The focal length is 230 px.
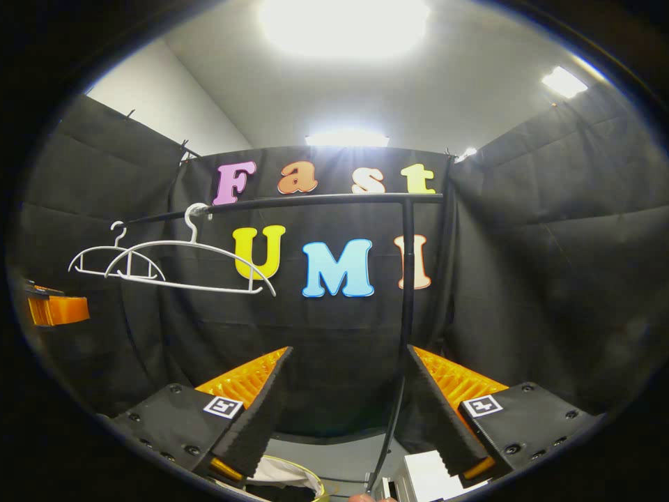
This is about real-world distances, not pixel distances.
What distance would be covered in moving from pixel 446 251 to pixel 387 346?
0.617 m

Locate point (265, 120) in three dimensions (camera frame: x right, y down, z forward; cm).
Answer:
(-94.3, -195.8, 236.6)

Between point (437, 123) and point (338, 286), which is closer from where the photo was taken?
point (338, 286)

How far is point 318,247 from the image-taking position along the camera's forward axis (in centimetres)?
106.1

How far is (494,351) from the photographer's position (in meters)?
0.585

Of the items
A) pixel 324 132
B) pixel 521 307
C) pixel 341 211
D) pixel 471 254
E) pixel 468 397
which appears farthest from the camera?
pixel 324 132

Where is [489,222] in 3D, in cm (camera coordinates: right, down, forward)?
(66.4, -14.7, 78.3)

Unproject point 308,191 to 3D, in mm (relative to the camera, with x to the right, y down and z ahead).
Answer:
(-144, -365, 1159)

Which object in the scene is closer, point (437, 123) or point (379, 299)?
point (379, 299)

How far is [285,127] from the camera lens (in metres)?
2.522

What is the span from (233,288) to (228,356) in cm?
39.8

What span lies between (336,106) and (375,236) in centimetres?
213.9

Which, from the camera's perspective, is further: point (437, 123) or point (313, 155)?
point (437, 123)

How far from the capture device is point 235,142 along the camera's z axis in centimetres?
265.3

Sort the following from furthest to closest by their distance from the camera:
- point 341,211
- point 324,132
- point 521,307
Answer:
point 324,132
point 341,211
point 521,307

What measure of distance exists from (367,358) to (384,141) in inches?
111.13

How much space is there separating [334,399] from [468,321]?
2.516 feet

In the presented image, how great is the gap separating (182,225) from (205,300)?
50.6 cm

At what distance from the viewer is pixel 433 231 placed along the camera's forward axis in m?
1.077

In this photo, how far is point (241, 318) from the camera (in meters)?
0.957

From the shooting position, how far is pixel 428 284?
1001mm

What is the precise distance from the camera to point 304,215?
111.8 centimetres

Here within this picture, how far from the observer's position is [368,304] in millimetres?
981
